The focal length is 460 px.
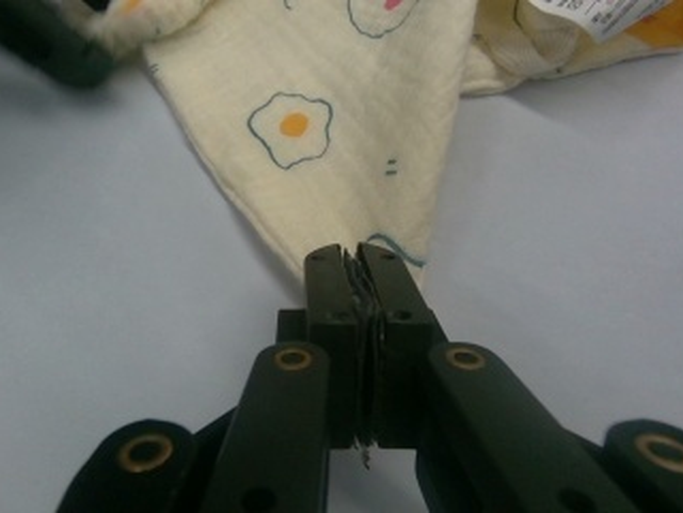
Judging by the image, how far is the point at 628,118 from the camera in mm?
195

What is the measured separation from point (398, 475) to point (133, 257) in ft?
0.375

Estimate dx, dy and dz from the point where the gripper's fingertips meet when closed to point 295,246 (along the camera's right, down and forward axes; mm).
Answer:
(-16, -12, 41)

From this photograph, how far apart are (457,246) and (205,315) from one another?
0.092 meters

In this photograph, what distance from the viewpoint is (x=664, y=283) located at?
16.8 cm

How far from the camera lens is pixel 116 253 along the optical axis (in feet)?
0.532

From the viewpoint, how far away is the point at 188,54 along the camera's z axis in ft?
0.661

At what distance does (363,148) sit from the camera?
17.3cm

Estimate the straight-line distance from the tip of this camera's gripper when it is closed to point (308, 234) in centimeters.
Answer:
4.3

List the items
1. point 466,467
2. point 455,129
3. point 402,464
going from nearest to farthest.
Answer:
point 466,467 → point 402,464 → point 455,129

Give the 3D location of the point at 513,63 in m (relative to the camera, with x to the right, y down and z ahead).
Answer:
(0.068, -0.077, 0.189)

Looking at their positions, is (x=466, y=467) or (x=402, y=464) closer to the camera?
(x=466, y=467)

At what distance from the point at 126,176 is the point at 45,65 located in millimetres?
56

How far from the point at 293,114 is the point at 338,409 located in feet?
0.418

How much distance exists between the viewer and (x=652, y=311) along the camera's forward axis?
0.536 ft

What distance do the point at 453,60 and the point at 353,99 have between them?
0.039 m

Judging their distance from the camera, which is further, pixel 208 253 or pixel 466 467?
pixel 208 253

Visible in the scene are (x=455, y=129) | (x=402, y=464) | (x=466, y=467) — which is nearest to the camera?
(x=466, y=467)

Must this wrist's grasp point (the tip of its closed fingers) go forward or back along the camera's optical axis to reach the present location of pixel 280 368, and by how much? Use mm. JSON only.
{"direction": "back", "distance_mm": 44}

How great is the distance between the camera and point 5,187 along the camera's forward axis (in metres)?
0.170

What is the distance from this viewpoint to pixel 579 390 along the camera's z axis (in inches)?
5.96

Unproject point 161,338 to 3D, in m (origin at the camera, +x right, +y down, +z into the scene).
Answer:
(-0.061, 0.028, 0.152)

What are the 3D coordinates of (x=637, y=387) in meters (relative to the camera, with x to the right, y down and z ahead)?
(0.093, 0.042, 0.153)

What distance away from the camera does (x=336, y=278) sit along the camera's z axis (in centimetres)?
9.2

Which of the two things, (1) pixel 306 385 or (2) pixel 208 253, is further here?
(2) pixel 208 253

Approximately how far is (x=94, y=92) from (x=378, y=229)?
0.447 ft

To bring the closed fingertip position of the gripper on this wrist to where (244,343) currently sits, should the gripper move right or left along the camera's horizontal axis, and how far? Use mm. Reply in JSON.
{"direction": "left", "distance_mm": 33}
